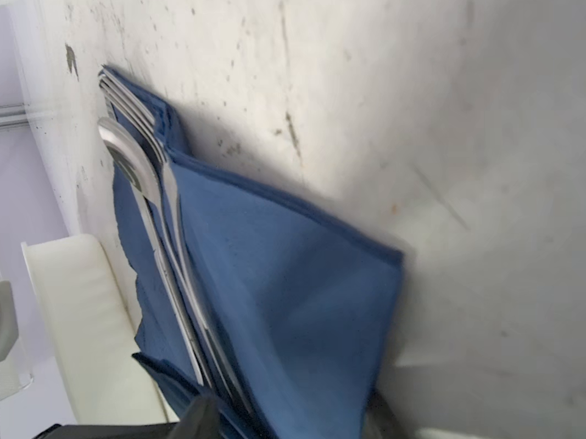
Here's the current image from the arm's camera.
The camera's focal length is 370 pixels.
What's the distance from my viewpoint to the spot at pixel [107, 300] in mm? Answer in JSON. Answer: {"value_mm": 367}
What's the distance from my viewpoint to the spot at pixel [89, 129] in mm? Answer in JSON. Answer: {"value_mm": 283}
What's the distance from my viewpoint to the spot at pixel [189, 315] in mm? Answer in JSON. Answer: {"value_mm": 179}
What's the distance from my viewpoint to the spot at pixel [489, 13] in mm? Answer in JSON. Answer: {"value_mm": 51}
